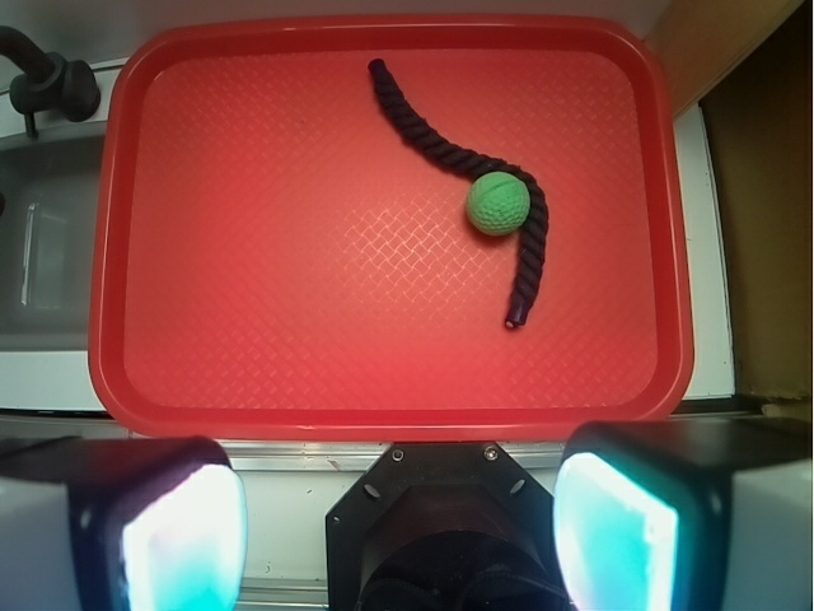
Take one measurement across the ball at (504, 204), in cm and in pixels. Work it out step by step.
Real size ≈ 4.0 cm
Opposite edges: (467, 204), (529, 204)
Size in pixels = 529 - 467 = 62 px
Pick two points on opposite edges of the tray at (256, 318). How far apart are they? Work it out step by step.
Real size ≈ 41.3 cm
Opposite edges: (97, 229), (682, 229)
Size in pixels = 682 - 97 = 585 px
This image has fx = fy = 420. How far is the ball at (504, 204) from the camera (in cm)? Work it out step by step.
Depth = focal length × real size / size in pixels = 420 × 4.0 / 62 = 27.1 cm
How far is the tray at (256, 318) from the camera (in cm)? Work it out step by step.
Depth = focal length × real size / size in pixels = 420 × 41.3 / 585 = 29.7 cm
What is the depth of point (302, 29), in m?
0.30
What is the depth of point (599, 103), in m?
0.30
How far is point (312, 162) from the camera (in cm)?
30.6
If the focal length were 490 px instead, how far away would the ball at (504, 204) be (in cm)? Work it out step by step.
Depth = focal length × real size / size in pixels = 490 × 4.0 / 62 = 31.6 cm
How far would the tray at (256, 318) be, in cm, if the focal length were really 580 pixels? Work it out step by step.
Depth = focal length × real size / size in pixels = 580 × 41.3 / 585 = 40.9 cm
